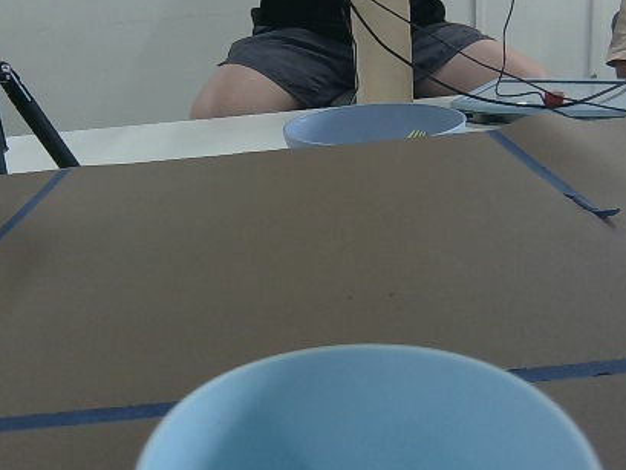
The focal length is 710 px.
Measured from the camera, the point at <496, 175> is 54.2 cm away.
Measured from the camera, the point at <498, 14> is 250.6 cm away.
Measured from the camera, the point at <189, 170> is 62.8 cm away.
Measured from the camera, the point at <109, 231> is 49.7 cm away.
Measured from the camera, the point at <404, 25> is 120.6 cm away.
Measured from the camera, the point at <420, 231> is 44.9 cm away.
